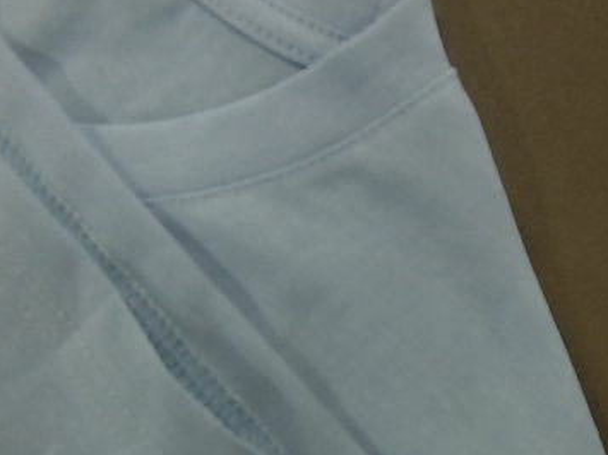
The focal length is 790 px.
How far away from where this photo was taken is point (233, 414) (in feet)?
0.541

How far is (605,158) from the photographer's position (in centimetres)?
16.5

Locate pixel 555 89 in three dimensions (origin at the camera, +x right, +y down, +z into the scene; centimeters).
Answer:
(5.4, -3.0, 16.9)

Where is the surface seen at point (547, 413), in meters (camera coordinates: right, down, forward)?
(0.050, 0.038, 0.157)

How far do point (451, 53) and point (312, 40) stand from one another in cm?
3.0

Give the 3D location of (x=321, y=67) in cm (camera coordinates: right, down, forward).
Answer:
(0.4, -3.4, 17.3)

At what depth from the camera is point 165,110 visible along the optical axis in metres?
0.178

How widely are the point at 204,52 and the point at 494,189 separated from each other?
7.0 centimetres

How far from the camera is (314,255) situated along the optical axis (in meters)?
0.169

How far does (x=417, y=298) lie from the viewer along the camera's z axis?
165 millimetres

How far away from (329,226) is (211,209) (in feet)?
0.084

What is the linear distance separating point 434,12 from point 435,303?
64 millimetres

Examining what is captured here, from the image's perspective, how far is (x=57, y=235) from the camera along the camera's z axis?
176mm

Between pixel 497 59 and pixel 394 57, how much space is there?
22 millimetres

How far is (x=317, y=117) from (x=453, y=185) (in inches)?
1.28

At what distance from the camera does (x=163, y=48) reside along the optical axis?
180mm

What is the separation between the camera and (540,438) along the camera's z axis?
0.157 meters

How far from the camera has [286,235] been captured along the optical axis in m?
0.170
